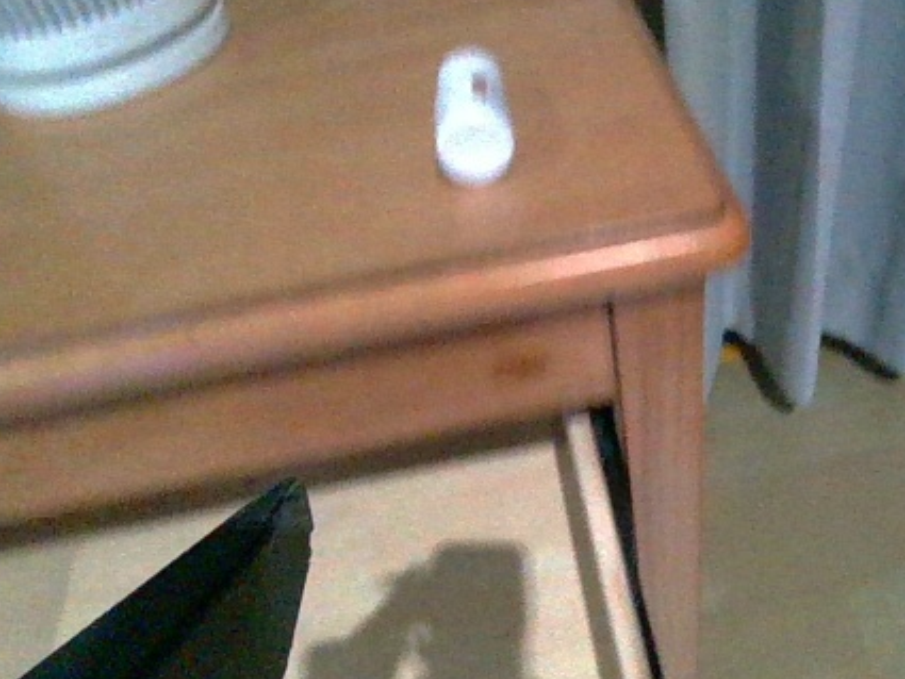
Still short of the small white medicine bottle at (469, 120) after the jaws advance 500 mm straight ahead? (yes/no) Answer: No
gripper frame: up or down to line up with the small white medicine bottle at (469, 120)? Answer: Down
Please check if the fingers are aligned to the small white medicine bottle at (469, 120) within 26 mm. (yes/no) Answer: No
